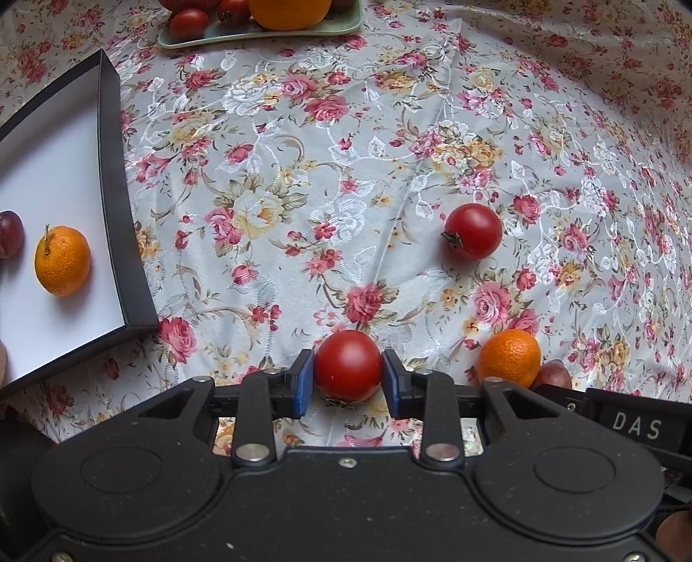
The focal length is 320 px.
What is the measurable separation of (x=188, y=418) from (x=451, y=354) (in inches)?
5.77

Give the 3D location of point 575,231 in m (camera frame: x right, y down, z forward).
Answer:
(0.177, -0.039, 0.206)

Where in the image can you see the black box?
(116, 207)

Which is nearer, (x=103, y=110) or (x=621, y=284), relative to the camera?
(x=103, y=110)

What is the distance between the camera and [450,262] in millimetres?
188

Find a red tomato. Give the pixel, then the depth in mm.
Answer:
(348,365), 135 mm

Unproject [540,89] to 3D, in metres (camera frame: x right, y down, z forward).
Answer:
(0.188, -0.190, 0.236)

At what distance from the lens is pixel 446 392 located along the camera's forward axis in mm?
87

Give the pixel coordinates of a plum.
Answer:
[8,233]

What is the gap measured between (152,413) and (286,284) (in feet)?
0.36

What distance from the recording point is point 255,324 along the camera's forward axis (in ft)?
0.55

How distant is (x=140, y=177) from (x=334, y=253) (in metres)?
0.14

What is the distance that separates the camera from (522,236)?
0.649 feet

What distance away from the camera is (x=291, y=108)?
0.635ft

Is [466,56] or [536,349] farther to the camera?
[466,56]

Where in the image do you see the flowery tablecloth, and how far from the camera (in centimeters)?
[346,151], 19.3 centimeters

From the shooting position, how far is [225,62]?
0.20 m

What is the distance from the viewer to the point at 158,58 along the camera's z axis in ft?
0.64

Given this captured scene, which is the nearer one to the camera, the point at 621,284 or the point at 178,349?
the point at 178,349

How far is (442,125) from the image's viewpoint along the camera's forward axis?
0.677 feet

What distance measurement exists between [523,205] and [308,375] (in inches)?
7.26
